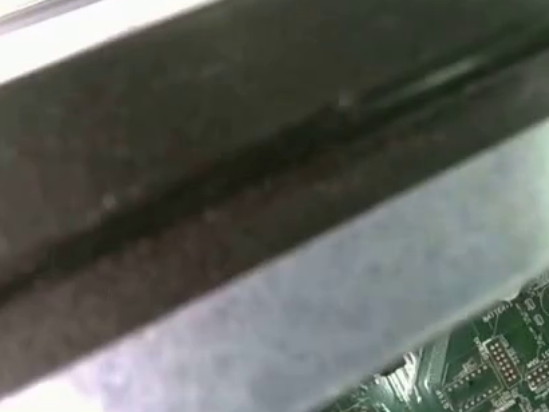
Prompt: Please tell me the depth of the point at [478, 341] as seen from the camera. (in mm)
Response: 187 mm.

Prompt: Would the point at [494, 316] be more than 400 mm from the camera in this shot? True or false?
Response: False.

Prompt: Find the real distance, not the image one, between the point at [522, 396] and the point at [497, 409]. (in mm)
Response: 11 mm.

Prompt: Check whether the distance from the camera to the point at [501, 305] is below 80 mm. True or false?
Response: False.

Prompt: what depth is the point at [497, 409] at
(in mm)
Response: 183 mm.

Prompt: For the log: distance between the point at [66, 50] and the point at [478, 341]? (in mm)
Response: 184 mm.

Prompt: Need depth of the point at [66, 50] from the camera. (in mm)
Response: 199 mm.

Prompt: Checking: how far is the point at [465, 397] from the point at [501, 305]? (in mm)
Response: 35 mm.

